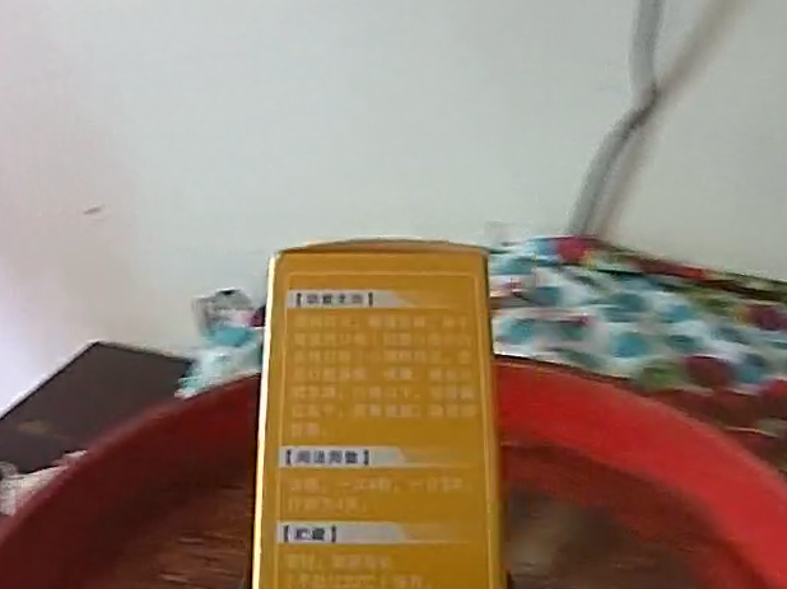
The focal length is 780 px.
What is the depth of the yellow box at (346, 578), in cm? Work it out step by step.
Actual span ≈ 2.9 cm
Endpoints: (254, 578), (503, 578)
Span in pixels = 503 − 254 = 249 px
Distance from the camera = focal length × actual span / span in pixels = 780 × 2.9 / 249 = 9.1 cm
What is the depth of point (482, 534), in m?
0.091
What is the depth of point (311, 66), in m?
0.524
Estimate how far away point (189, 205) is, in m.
0.641
